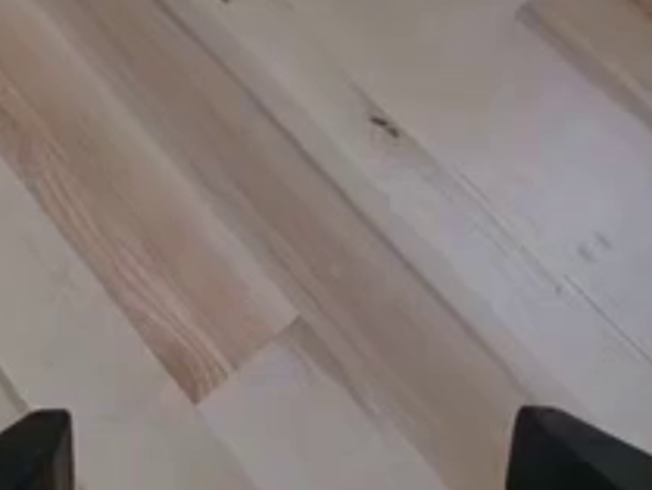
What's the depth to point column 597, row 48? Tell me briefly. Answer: About 32.1 cm from the camera.
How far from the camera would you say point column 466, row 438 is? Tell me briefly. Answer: 29.9 cm or so.
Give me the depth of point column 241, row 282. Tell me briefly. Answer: Estimated at 32.2 cm.
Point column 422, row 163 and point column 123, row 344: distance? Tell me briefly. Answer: Roughly 11.1 cm.
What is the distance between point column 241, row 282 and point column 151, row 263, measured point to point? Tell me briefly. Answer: About 3.2 cm apart.
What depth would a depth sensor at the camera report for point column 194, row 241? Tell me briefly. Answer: That's 32.8 cm.
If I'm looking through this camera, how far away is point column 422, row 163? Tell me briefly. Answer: Roughly 32.1 cm.
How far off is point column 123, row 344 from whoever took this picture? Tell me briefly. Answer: Point column 123, row 344 sits about 32.4 cm away.
